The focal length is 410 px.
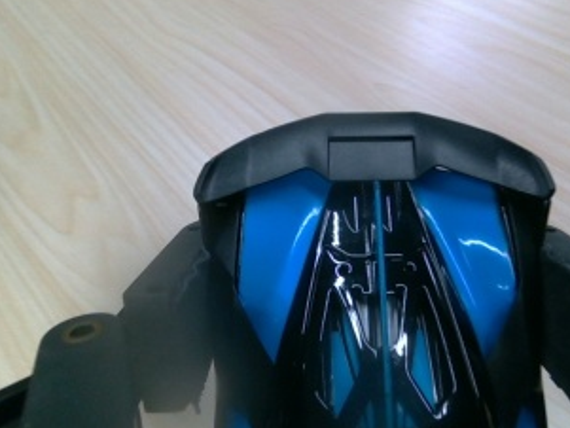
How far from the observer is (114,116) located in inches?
10.35

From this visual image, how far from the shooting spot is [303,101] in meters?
0.244

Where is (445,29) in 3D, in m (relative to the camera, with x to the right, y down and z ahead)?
(0.105, -0.120, 0.258)

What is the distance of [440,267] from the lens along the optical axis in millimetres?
70

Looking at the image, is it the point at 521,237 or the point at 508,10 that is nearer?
the point at 521,237

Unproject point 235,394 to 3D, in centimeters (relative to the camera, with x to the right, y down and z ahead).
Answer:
(-0.9, 3.2, 7.5)

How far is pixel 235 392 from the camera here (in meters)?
0.075

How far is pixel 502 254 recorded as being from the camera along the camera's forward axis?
7.0cm

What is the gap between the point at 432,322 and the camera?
0.069 m

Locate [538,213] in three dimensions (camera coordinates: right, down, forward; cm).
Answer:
(4.8, 0.0, 7.3)

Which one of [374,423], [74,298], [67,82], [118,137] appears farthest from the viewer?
[67,82]

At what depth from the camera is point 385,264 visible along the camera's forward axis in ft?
0.237

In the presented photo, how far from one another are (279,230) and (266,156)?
14 millimetres

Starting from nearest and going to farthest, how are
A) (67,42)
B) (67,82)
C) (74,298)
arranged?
(74,298) < (67,82) < (67,42)

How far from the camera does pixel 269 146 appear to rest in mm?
79

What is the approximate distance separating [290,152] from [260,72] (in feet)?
0.662

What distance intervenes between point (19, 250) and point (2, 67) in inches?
6.27

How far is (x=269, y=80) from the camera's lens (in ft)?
0.845

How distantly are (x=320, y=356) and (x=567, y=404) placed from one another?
5.07 inches

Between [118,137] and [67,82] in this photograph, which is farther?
[67,82]

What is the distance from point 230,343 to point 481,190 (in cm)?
5.4

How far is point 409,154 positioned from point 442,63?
201mm
